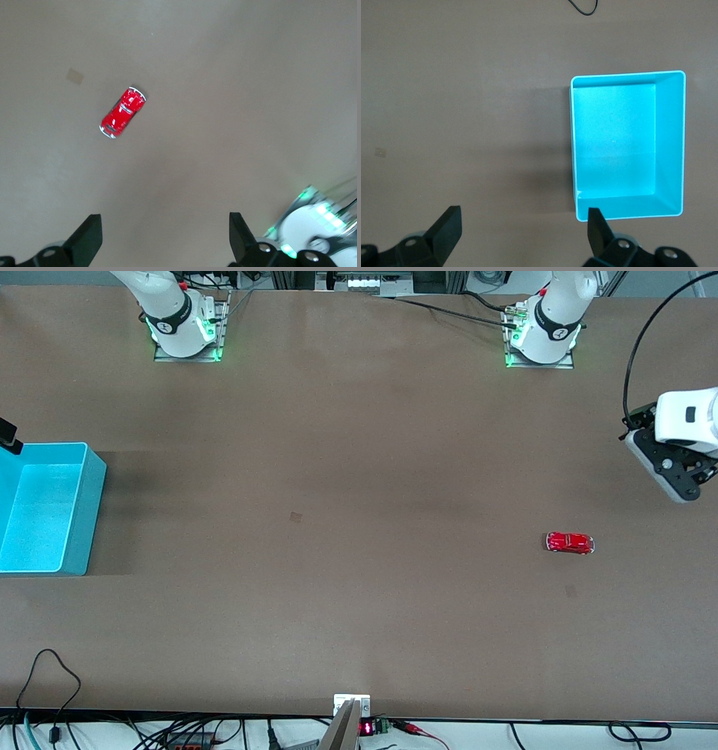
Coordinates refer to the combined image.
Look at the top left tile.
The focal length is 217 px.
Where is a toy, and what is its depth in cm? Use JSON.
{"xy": [123, 112], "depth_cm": 43.9}
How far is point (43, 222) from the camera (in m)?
0.50
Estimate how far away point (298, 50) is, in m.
0.49
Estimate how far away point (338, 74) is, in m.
0.53
